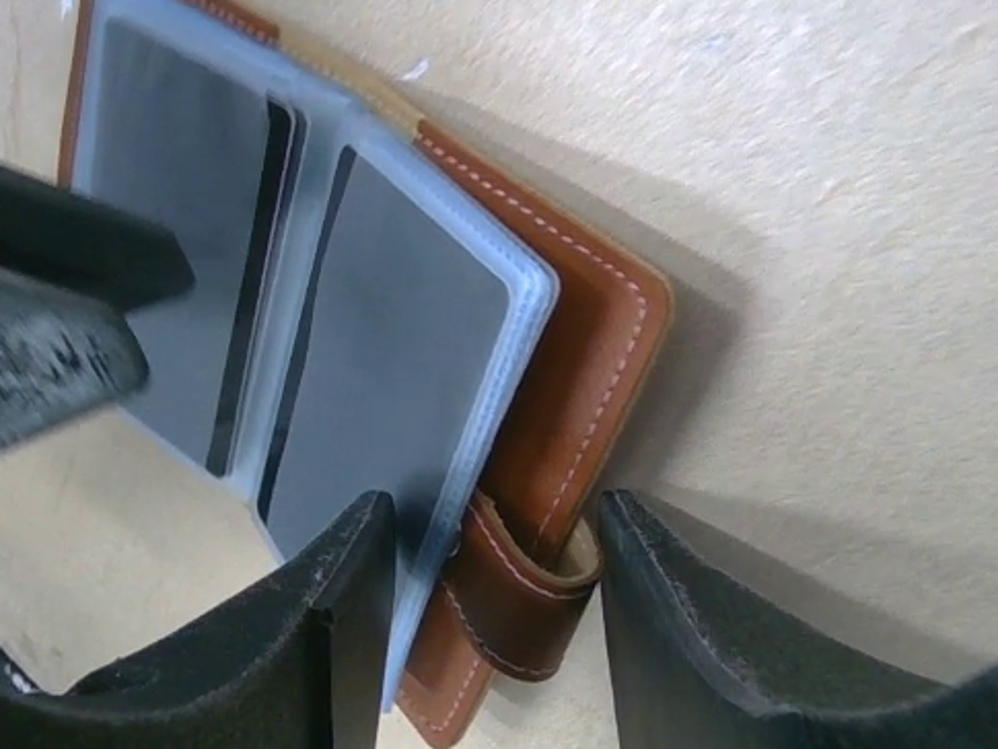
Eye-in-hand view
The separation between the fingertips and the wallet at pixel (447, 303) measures 3.6 centimeters.
